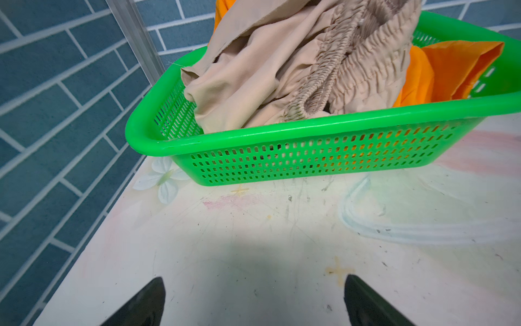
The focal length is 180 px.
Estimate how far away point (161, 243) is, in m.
0.210
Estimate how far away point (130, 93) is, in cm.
37.2
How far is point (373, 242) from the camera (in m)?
0.175
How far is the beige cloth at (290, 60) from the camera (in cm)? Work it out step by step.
Physical size ≈ 27.7 cm
Opposite edges: (181, 76), (410, 44)
Size in the image = √((410 - 181)² + (76 - 44)²) = 231 px
Distance from the camera = focal length · physical size / size in the image = 180 · 27.7 / 231 = 21.6 cm
